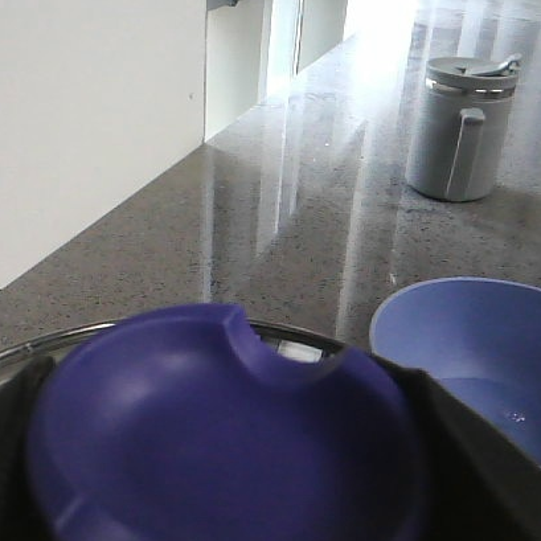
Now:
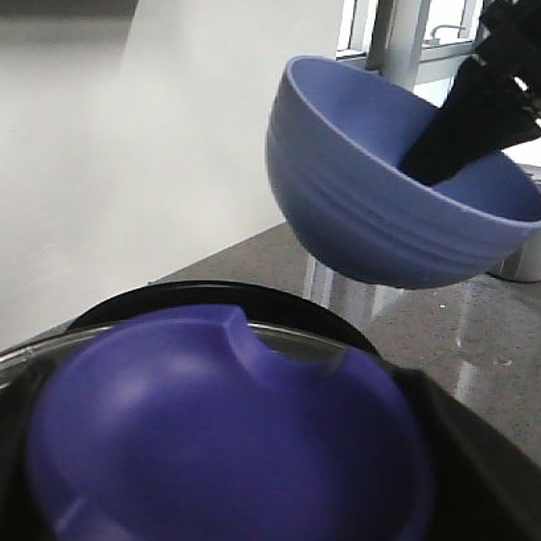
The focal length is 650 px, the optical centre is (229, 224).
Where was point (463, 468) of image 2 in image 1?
on the gripper
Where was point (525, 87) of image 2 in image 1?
out of view
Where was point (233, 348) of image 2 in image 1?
moved
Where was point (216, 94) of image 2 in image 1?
out of view
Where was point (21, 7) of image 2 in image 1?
out of view
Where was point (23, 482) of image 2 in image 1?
on the gripper
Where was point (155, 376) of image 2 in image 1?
moved
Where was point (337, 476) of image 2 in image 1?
on the gripper
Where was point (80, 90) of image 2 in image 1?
out of view
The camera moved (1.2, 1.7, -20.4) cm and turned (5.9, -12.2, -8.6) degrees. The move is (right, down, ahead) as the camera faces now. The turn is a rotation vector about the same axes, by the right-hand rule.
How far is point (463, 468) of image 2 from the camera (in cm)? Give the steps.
Same point in image 1: it moves with the camera, so can't triangulate
Depth by eye ≈ 7.8 cm
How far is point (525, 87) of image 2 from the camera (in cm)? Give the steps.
Same point in image 1: out of view, so can't triangulate
Depth by eye ≈ 35.5 cm
